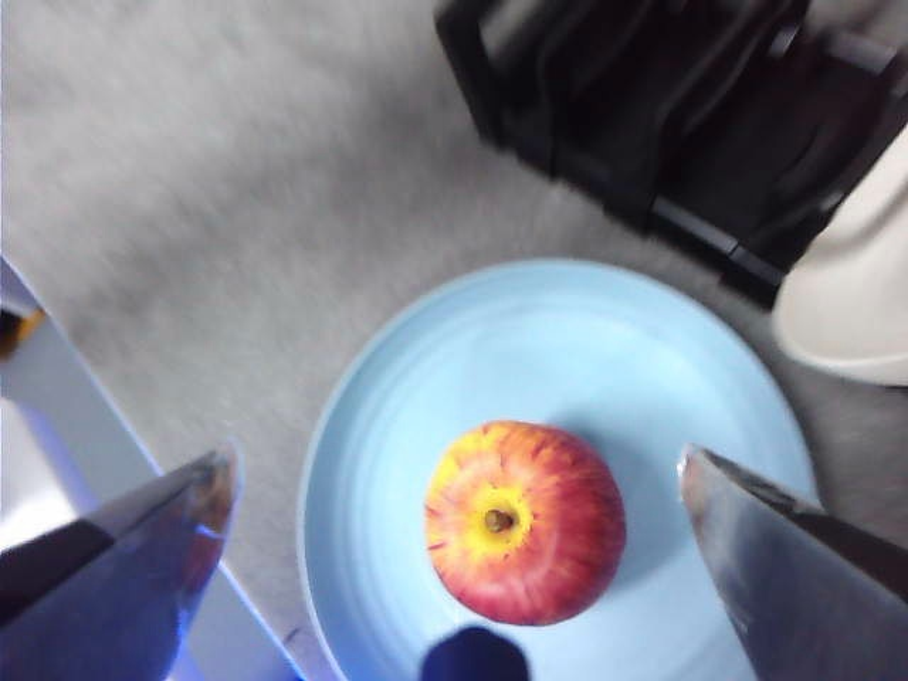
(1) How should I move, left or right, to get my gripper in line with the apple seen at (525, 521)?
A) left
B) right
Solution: B
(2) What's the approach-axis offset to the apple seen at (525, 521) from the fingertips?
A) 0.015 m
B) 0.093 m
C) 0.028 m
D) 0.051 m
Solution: D
